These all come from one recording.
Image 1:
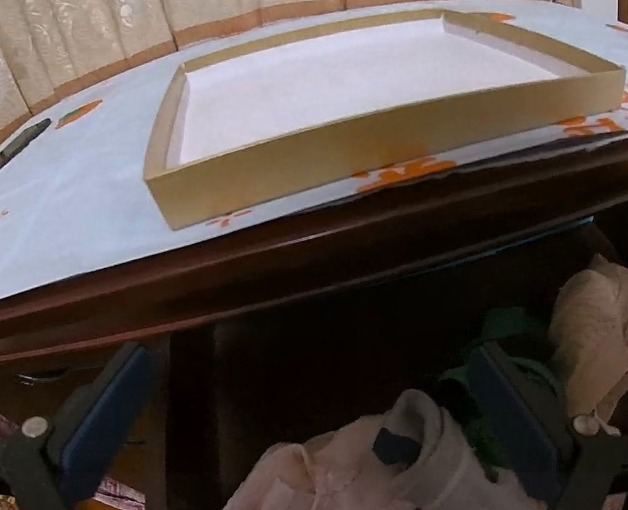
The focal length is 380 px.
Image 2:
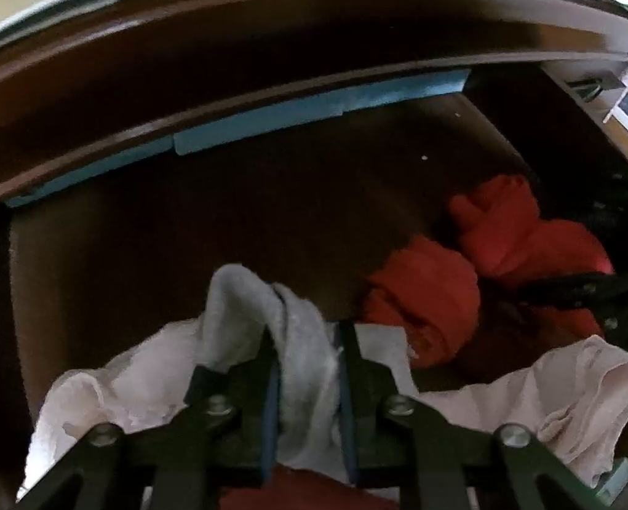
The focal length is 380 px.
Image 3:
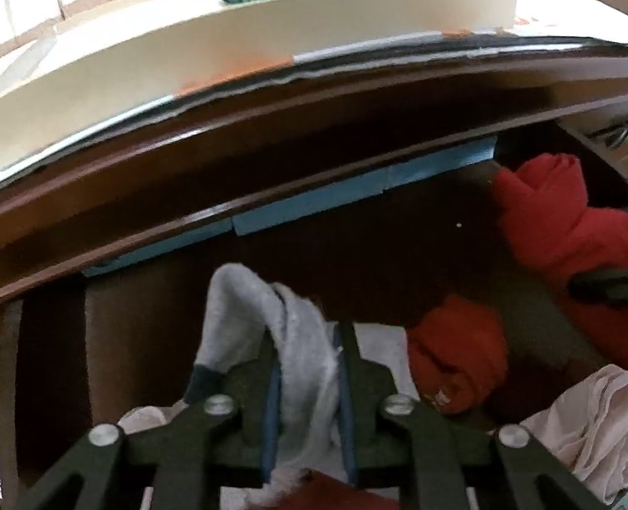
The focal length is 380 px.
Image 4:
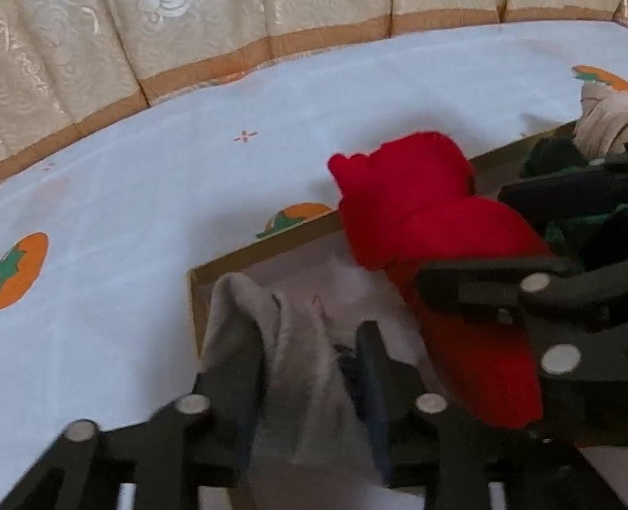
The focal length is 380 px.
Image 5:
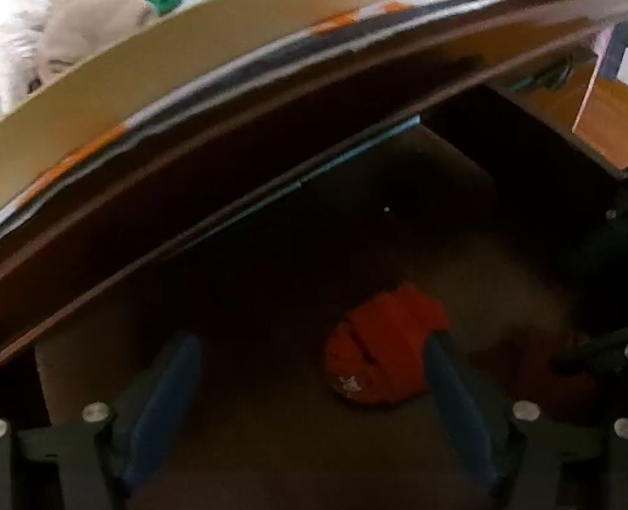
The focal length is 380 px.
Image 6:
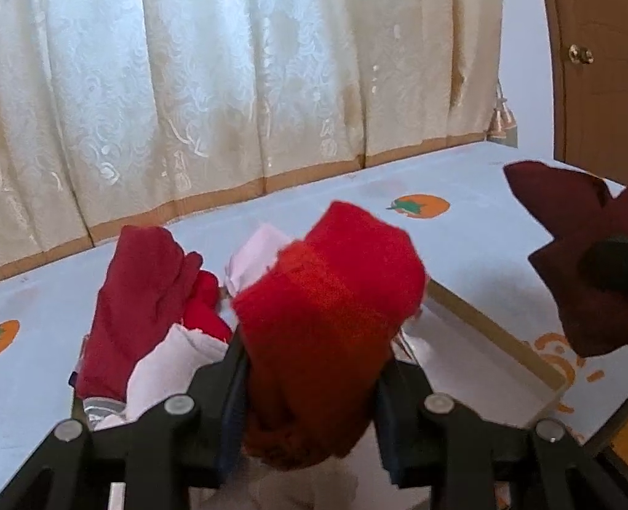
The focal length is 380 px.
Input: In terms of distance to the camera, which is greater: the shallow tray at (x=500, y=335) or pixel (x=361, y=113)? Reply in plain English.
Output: As for the shallow tray at (x=500, y=335) and pixel (x=361, y=113), the farther away is pixel (x=361, y=113).
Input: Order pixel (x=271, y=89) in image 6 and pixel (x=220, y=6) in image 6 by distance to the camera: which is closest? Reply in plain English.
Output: When pixel (x=271, y=89) in image 6 and pixel (x=220, y=6) in image 6 are compared by distance to the camera, the closer is pixel (x=220, y=6) in image 6.
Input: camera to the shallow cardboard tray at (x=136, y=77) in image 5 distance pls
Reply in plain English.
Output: The camera depth at the shallow cardboard tray at (x=136, y=77) in image 5 is 4.4 inches.
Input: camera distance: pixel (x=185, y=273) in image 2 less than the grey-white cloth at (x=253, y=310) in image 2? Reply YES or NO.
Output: NO
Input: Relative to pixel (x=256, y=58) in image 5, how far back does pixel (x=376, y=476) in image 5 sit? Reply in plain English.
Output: The depth of pixel (x=376, y=476) in image 5 exceeds that of pixel (x=256, y=58) in image 5 by 2.0 inches.
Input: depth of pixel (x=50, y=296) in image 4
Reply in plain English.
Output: From where the picture was taken, pixel (x=50, y=296) in image 4 is about 8.7 inches away.
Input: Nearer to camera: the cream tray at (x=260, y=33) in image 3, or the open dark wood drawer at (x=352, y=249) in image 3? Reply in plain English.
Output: When the cream tray at (x=260, y=33) in image 3 and the open dark wood drawer at (x=352, y=249) in image 3 are compared by distance to the camera, the closer is the cream tray.
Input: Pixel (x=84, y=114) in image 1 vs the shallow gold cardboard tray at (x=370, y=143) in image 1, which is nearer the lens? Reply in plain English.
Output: Comparing pixel (x=84, y=114) in image 1 with the shallow gold cardboard tray at (x=370, y=143) in image 1, the nearer to the camera is the shallow gold cardboard tray at (x=370, y=143) in image 1.
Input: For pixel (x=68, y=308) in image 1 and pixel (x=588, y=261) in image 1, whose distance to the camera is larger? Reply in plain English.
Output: Between pixel (x=68, y=308) in image 1 and pixel (x=588, y=261) in image 1, the one lying at greater depth is pixel (x=588, y=261) in image 1.
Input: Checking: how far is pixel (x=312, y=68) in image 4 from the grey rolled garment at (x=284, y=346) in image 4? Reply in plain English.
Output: The direct distance between pixel (x=312, y=68) in image 4 and the grey rolled garment at (x=284, y=346) in image 4 works out to 13.9 inches.
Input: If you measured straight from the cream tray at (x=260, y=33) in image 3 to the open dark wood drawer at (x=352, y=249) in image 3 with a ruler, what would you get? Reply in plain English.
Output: The actual distance between the cream tray at (x=260, y=33) in image 3 and the open dark wood drawer at (x=352, y=249) in image 3 is close to 7.3 inches.
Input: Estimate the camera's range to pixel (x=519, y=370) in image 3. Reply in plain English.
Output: The estimated depth of pixel (x=519, y=370) in image 3 from the camera is 8.5 inches.
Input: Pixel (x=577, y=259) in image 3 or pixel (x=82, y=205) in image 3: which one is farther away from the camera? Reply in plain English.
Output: Of the pair pixel (x=577, y=259) in image 3 and pixel (x=82, y=205) in image 3, the one farther out is pixel (x=577, y=259) in image 3.
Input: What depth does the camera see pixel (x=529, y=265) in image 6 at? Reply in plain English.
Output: The camera sees pixel (x=529, y=265) in image 6 at a depth of 13.3 inches.
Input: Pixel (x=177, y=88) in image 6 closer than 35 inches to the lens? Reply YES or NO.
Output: YES
